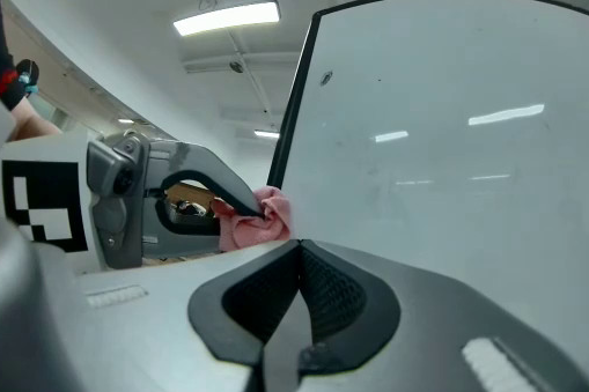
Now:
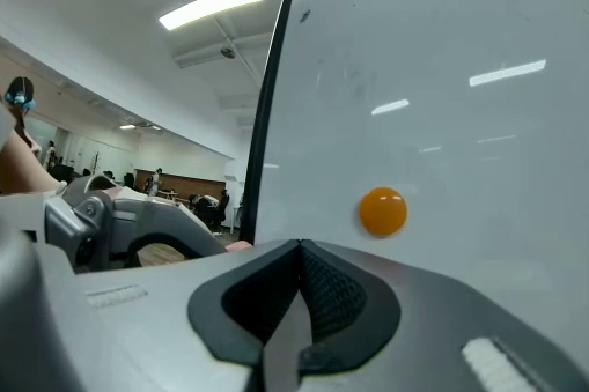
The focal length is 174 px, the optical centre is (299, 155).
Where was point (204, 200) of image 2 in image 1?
[191, 207]
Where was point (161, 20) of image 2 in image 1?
[175, 24]
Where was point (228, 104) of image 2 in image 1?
[229, 115]
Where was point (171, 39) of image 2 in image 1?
[182, 44]
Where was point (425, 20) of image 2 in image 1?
[450, 116]
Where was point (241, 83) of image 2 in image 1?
[245, 97]
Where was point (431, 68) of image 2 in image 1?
[447, 177]
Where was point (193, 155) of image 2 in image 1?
hidden
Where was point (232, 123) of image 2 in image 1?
[230, 133]
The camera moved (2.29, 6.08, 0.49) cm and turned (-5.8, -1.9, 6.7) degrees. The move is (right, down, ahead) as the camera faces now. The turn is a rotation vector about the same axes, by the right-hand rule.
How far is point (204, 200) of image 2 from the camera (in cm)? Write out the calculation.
Same point in image 1: (191, 207)
Lens distortion: too large to triangulate
Depth by eye ≈ 437.5 cm
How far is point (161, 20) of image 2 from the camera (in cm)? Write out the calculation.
Same point in image 1: (175, 24)
Lens distortion: too large to triangulate
Depth by eye ≈ 131.8 cm
